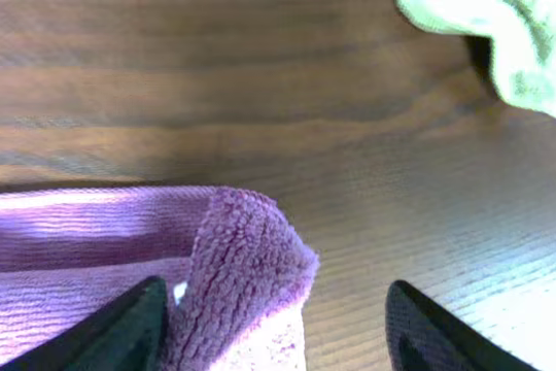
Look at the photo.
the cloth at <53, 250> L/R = left
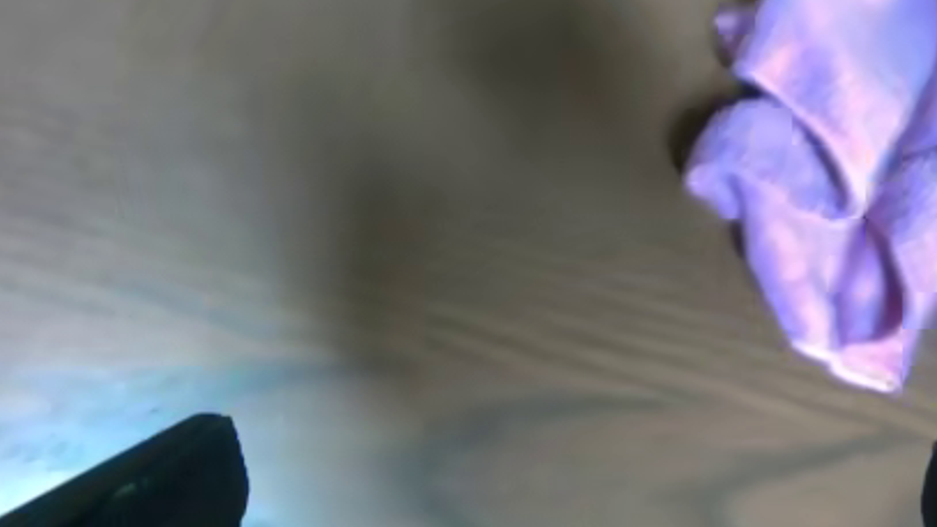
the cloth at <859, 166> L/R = right
